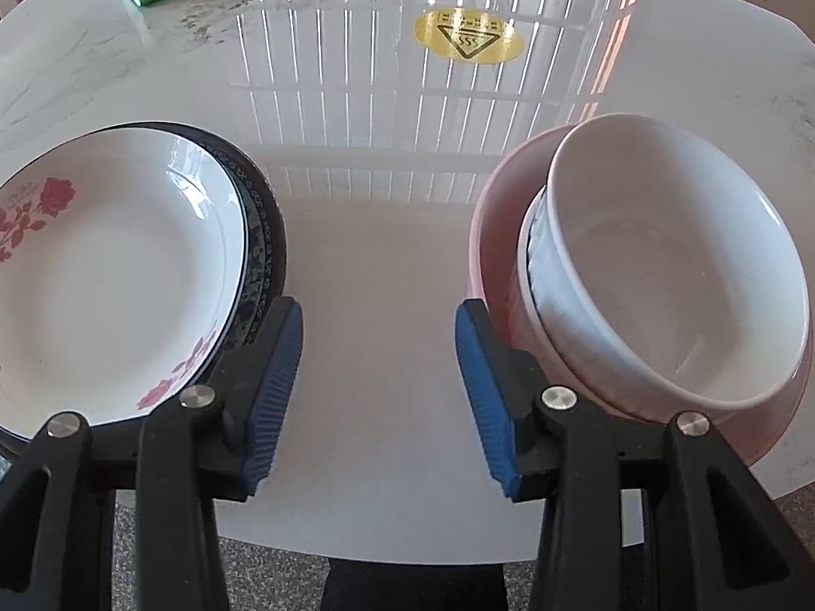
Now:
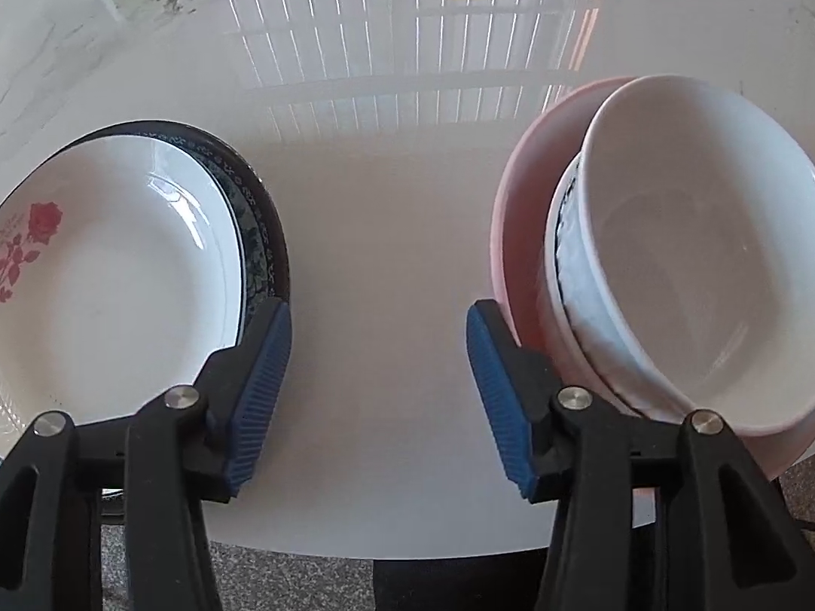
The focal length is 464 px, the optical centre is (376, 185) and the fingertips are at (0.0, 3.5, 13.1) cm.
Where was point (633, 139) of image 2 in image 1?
[602, 167]
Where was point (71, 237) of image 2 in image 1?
[80, 213]
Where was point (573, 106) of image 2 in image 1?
[550, 140]
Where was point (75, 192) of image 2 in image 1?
[92, 173]
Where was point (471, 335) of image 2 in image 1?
[459, 333]
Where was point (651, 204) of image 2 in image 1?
[618, 229]
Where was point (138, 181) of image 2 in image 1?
[154, 170]
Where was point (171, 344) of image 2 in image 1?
[163, 317]
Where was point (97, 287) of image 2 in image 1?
[99, 260]
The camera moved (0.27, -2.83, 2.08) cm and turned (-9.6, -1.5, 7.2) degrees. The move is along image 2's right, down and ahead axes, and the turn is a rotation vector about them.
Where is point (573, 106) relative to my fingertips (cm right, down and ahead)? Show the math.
Same point in image 1: (550, 140)
Lens distortion: small
Without the rotation = (550, 140) rotated by (9.6, 1.5, -7.2) degrees = (558, 35)
Parallax in y = 35 - 106 = -71 px
Pixels from centre = 35 - 185 = -150 px
Depth = (focal length × move down - pixels from centre × move ahead) / parallax = (464 × (-2.83) - (-150) × 2.08) / (-71) = (-1313.12 - (-312)) / (-71) = -1001.12 / (-71) = 14.1 cm
Right of the camera ≈ 6.5 cm
Down from the camera ≈ -2.6 cm
From the fingertips = (right, down, depth) - fingertips = (6.5, -2.6, 14.1) - (0.0, 3.5, 13.1) = (6.5, -6.1, 1.0) cm
Between the fingers? no
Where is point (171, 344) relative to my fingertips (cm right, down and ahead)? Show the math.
Same point in image 1: (163, 317)
Lens distortion: large, but it has little effect on this depth
Without the rotation = (163, 317) rotated by (9.6, 1.5, -7.2) degrees = (197, 259)
Parallax in y = 259 - 344 = -85 px
Pixels from centre = 259 - 185 = 74 px
Depth = (focal length × move down - pixels from centre × move ahead) / parallax = (464 × (-2.83) - 74 × 2.08) / (-85) = (-1313.12 - 153.92) / (-85) = -1467.04 / (-85) = 17.3 cm
Right of the camera ≈ -8.7 cm
Down from the camera ≈ 6.6 cm
From the fingertips = (right, down, depth) - fingertips = (-8.7, 6.6, 17.3) - (0.0, 3.5, 13.1) = (-8.7, 3.1, 4.2) cm
Between the fingers? no
